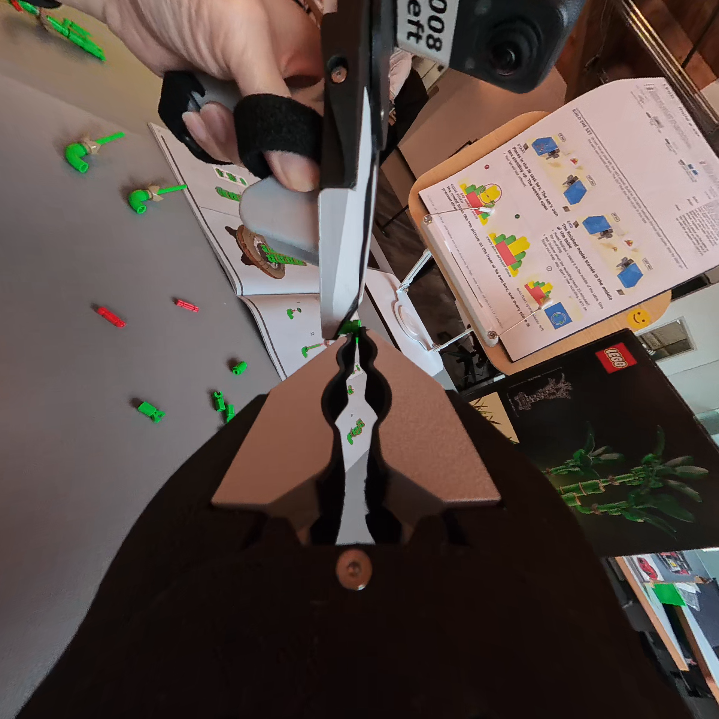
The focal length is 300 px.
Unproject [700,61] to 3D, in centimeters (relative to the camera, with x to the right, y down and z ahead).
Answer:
(377.3, -329.6, 334.2)

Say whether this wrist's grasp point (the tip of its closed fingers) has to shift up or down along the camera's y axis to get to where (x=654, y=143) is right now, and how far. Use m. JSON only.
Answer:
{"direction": "up", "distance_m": 0.275}

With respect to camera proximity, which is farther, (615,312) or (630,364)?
(615,312)

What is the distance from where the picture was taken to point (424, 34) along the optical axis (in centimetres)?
15.1

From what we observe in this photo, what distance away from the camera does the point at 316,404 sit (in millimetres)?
90

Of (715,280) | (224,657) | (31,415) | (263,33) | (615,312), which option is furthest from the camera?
(715,280)

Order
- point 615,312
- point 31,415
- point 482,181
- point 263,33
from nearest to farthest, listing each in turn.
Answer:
1. point 263,33
2. point 31,415
3. point 615,312
4. point 482,181

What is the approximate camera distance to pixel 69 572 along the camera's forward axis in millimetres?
133

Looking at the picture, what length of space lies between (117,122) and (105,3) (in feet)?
0.597

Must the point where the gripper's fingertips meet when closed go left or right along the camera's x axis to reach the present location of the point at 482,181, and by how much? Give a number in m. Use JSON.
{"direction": "right", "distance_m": 0.180}

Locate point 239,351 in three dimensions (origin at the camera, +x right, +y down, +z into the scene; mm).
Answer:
(-102, -7, 255)

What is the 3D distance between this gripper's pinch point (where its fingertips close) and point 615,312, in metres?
0.414

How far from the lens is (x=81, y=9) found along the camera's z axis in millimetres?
132

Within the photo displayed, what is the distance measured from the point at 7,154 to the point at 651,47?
506.7 cm

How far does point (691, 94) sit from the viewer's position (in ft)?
9.481

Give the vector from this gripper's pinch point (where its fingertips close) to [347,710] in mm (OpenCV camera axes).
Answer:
(0, 57, -116)

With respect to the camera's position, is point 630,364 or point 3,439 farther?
point 630,364

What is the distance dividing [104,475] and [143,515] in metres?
0.131

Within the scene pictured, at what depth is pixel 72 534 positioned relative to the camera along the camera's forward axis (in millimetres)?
138

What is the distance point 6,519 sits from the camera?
0.126m

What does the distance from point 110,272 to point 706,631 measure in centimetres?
376.0

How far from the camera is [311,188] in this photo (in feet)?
0.434

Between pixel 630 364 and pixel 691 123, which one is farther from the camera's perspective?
pixel 691 123

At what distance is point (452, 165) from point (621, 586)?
209.5cm

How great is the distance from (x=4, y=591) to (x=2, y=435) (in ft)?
0.208

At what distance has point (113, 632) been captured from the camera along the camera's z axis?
47 mm

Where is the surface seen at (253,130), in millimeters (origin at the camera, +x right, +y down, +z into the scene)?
(-42, -91, 120)
